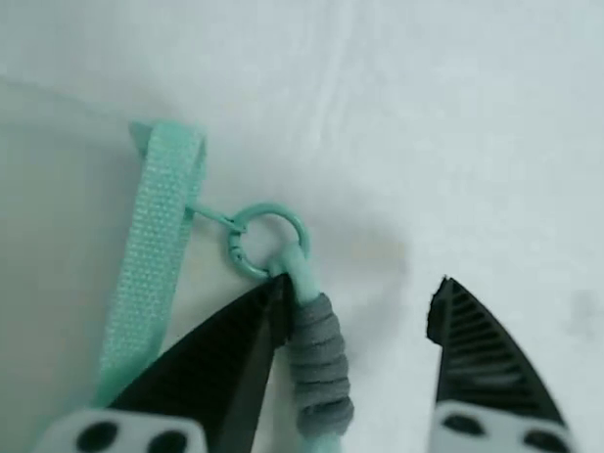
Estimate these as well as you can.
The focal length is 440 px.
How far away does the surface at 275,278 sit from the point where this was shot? About 13.3 cm.
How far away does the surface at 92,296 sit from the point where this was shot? About 13.9 cm.
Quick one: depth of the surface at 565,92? About 15.5 cm.
